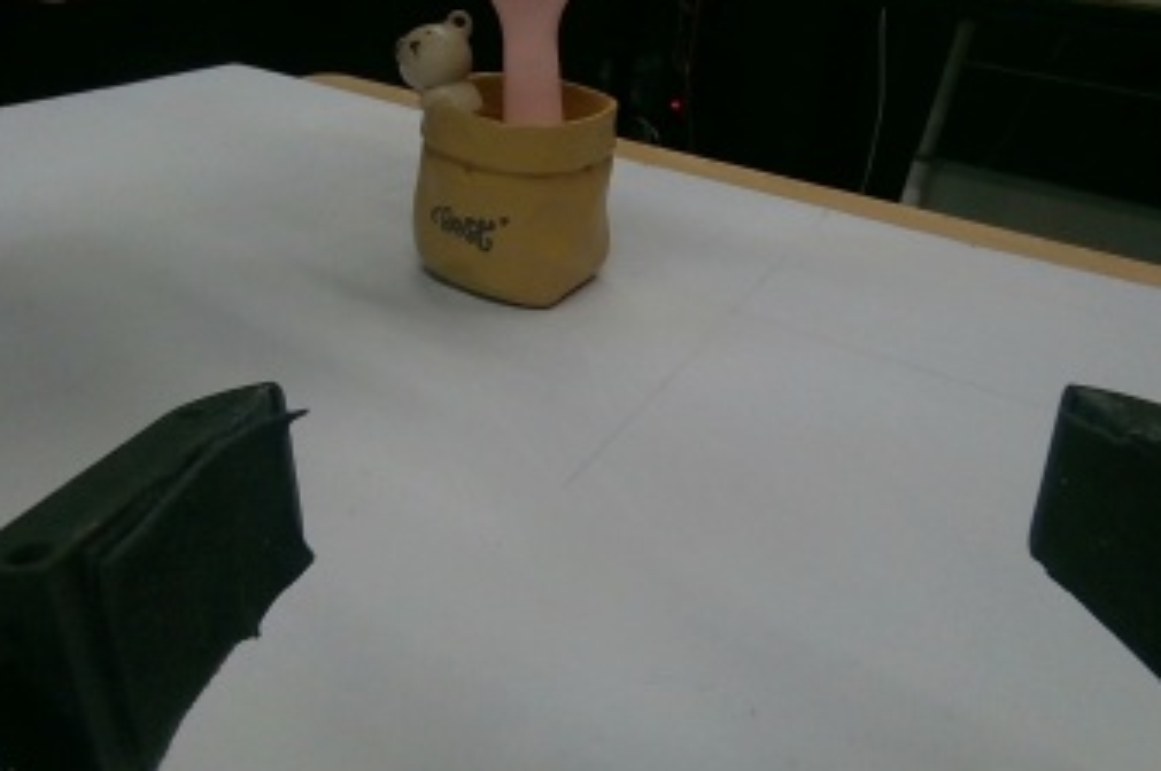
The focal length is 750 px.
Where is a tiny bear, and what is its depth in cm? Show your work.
Pixel: (432, 49)
Endpoints: (402, 69), (470, 60)
Apparent size = √((470 - 402)² + (69 - 60)²) = 69 px
Physical size ≈ 2.5 cm
Depth = focal length · physical size / apparent size = 750 · 2.5 / 69 = 27.2 cm
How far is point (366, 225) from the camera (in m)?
0.373
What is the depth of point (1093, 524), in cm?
8.1
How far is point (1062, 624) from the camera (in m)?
0.196
